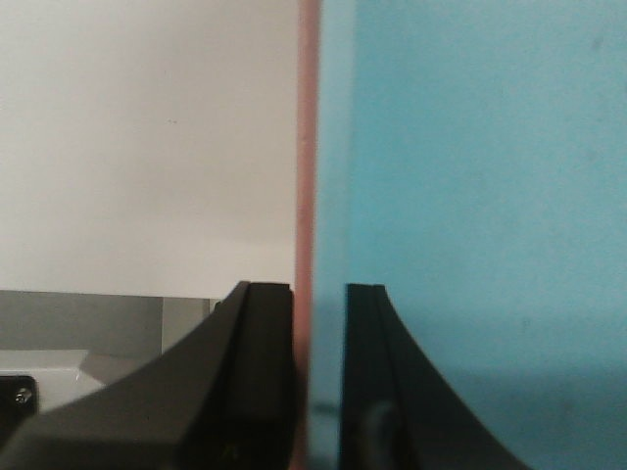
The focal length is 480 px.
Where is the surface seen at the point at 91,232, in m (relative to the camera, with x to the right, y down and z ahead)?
(-0.119, 0.011, 0.275)

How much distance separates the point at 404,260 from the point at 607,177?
80 mm

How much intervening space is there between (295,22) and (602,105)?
15.9cm

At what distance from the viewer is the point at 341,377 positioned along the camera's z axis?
0.267 ft

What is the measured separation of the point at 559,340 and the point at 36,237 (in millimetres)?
261

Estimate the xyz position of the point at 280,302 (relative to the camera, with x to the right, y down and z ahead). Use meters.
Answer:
(-0.005, 0.020, 0.107)

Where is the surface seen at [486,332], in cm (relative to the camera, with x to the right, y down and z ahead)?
(6.9, 4.5, 18.2)

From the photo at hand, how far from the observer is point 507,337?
182 mm

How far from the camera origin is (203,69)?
0.272 meters

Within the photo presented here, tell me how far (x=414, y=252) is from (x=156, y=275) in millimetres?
160

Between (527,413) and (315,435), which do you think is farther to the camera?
(527,413)

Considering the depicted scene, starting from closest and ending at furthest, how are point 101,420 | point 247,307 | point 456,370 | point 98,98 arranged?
point 101,420, point 247,307, point 456,370, point 98,98

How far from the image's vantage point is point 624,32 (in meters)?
0.175

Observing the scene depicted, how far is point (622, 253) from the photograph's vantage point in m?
0.181

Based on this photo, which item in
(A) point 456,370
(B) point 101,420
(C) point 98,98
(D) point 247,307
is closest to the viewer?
(B) point 101,420

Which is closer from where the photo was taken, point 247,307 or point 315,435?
point 315,435

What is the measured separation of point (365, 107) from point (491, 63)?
0.048 metres

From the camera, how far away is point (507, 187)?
0.185 m

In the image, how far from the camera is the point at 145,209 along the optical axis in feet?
0.910

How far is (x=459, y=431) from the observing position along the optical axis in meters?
0.068

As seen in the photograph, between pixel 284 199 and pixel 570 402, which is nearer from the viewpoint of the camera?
pixel 570 402

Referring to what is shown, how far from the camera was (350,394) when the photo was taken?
3.07 inches

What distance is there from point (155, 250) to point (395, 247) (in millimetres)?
150
